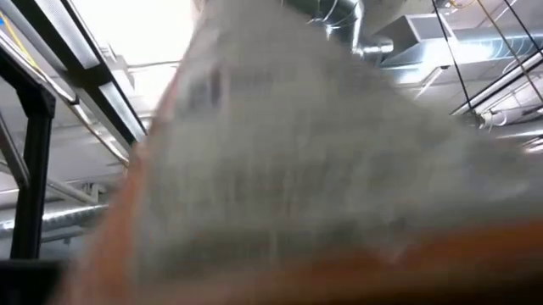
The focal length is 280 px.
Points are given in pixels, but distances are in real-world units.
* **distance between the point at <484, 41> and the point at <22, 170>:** 281.0 cm.
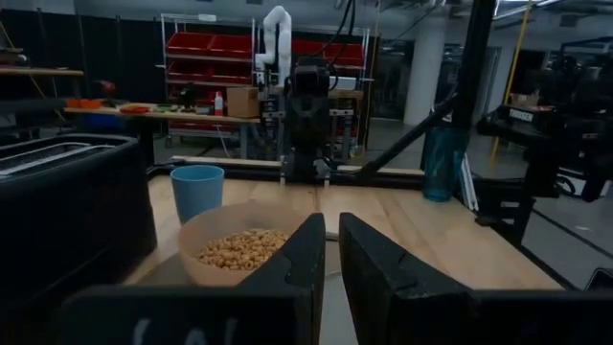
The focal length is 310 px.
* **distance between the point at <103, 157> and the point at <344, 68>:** 454.5 cm.
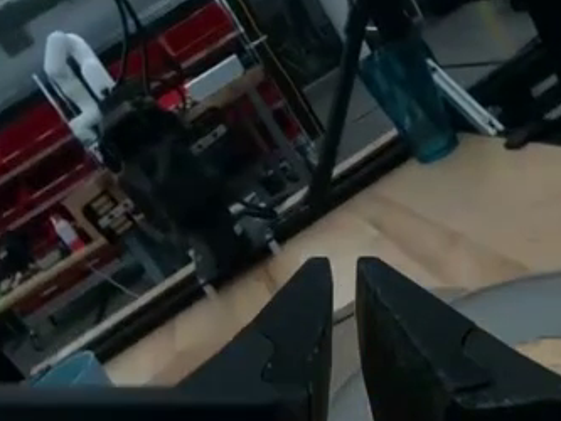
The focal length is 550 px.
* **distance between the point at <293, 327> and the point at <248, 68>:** 290.2 cm.
